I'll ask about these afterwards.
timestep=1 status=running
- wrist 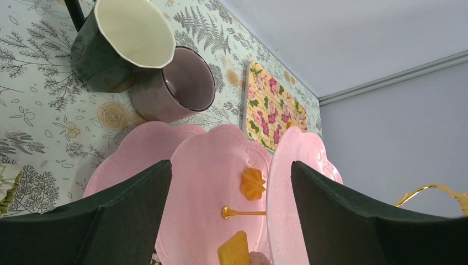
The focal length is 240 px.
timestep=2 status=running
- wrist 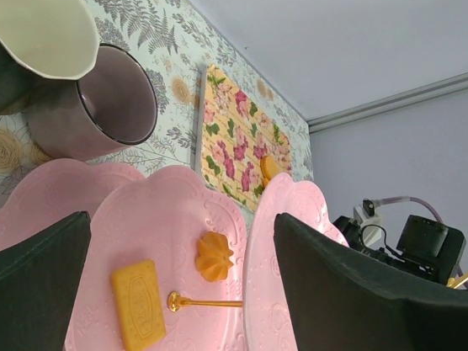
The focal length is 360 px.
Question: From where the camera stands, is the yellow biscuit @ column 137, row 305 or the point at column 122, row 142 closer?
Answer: The yellow biscuit @ column 137, row 305

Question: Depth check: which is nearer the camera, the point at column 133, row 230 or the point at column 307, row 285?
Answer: The point at column 307, row 285

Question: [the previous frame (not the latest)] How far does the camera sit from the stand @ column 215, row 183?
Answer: 270 mm

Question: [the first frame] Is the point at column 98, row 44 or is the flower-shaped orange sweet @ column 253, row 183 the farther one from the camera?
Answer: The flower-shaped orange sweet @ column 253, row 183

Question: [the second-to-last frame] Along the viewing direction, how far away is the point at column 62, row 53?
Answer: 278 mm

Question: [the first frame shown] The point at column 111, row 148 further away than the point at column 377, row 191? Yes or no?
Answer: No

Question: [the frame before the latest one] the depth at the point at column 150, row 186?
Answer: 111 mm

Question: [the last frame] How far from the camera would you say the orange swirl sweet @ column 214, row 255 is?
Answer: 304 mm

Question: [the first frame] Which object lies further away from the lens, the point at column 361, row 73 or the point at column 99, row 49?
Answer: The point at column 361, row 73

